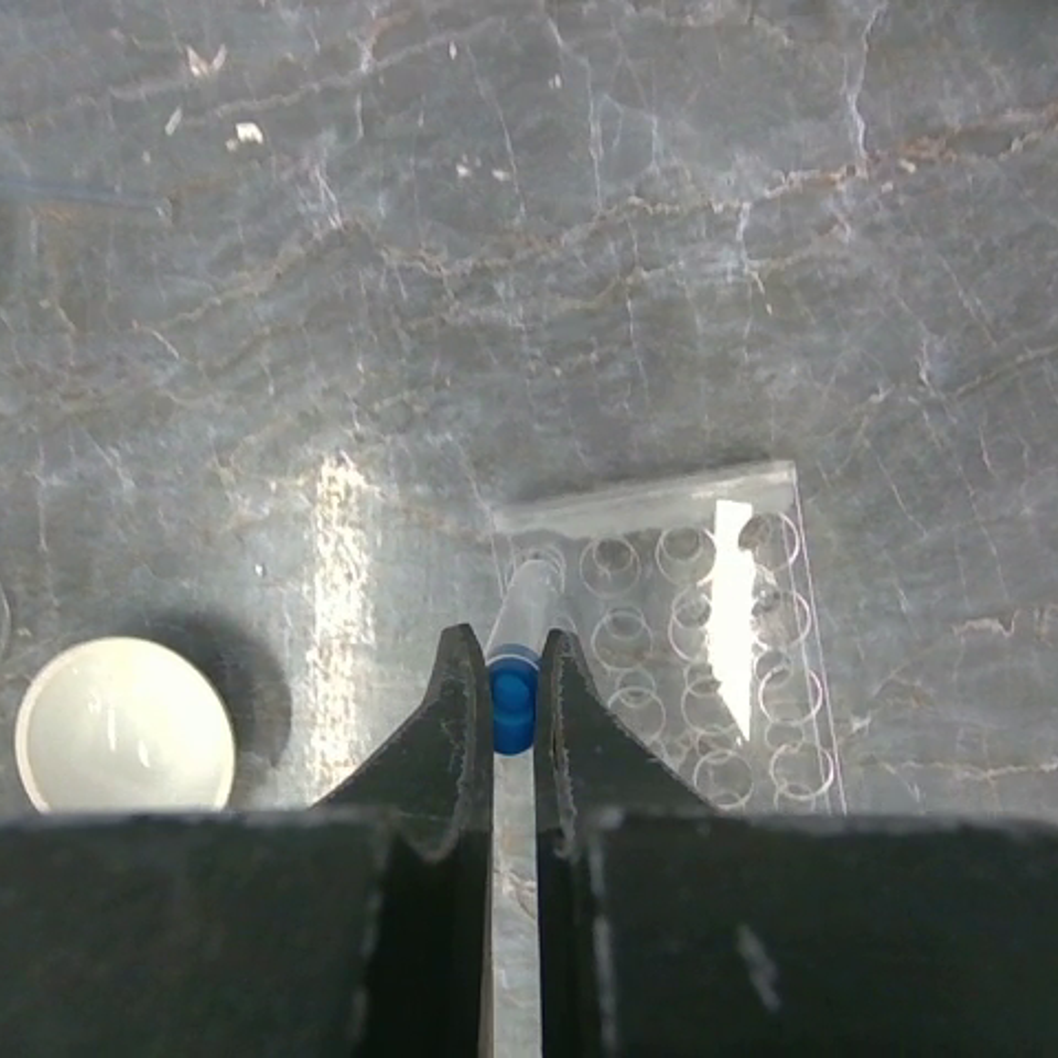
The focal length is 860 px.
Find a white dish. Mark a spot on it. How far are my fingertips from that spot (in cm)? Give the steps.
Where the fingertips would meet: at (522, 651), depth ≈ 14.9 cm
White dish: at (124, 726), depth ≈ 24.9 cm
Forward = object depth - fingertip depth = 24.9 - 14.9 = 10.0 cm
Right of the fingertips ≈ -11.7 cm
Down from the fingertips ≈ 3.6 cm
Total distance = sqrt(forward^2 + right^2 + down^2) = sqrt(10.0^2 + (-11.7)^2 + 3.6^2) = 15.8 cm
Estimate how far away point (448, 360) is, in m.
0.245
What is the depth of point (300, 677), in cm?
25.7
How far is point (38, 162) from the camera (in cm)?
25.5
